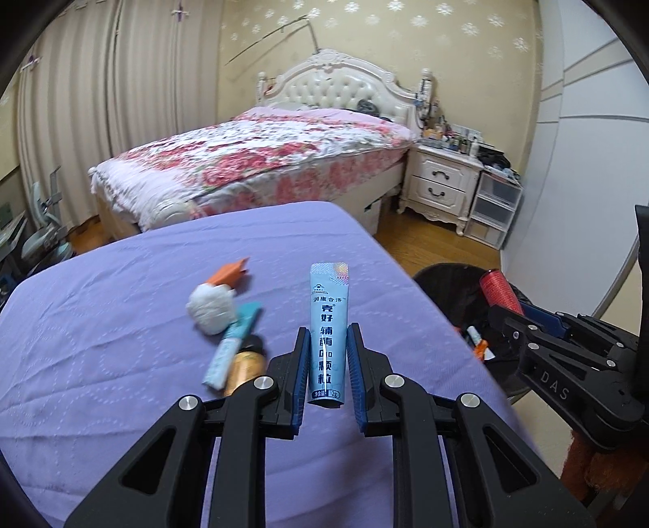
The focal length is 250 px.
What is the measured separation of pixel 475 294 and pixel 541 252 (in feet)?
2.212

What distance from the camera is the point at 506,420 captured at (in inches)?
5.37

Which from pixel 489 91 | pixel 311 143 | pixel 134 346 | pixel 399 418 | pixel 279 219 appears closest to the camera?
pixel 399 418

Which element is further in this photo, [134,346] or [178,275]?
[178,275]

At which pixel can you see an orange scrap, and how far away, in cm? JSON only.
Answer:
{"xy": [233, 273], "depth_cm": 23.7}

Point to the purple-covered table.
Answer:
[121, 366]

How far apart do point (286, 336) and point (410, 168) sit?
5.602 feet

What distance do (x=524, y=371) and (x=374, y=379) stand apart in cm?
8.3

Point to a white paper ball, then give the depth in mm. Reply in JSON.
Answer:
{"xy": [211, 310], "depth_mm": 189}

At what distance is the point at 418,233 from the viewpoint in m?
1.622

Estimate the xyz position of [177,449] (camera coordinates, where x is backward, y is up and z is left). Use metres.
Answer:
(-0.043, -0.045, 0.038)

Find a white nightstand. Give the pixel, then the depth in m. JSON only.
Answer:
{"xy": [441, 183], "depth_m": 1.514}

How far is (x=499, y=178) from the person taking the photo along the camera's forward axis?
1294 mm

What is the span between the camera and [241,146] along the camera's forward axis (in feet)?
2.626

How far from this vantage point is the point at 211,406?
6.7 cm

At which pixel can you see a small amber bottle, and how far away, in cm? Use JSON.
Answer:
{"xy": [243, 366], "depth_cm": 15.8}

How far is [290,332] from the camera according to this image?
208 mm

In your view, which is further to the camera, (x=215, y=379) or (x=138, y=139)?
(x=138, y=139)

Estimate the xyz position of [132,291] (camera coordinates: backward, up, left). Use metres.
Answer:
(-0.229, -0.022, 0.233)

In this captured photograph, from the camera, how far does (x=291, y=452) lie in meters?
0.130

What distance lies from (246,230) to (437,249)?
4.619ft

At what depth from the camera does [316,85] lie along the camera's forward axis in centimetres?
187.8

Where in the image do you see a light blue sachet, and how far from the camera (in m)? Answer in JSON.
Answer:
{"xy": [327, 321], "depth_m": 0.124}
